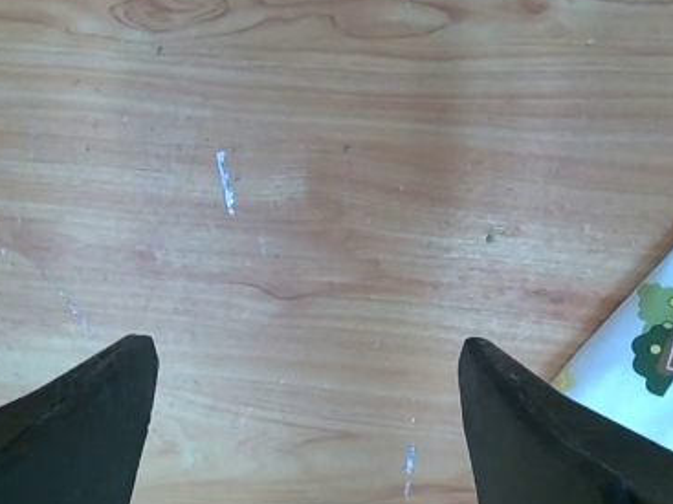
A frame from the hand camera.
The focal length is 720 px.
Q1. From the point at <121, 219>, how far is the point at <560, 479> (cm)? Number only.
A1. 24.6

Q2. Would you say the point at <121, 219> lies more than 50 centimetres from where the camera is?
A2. No

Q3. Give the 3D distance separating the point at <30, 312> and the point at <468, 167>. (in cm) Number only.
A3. 19.8

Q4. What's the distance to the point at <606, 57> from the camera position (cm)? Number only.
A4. 26.4

